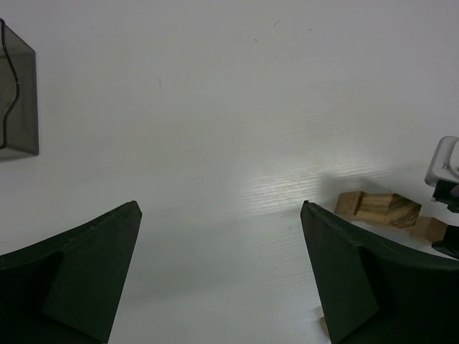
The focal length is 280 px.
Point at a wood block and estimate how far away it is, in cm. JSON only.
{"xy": [429, 228], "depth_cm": 35.0}
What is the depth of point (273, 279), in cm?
36.4
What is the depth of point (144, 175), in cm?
37.5
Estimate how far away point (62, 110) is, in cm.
38.3
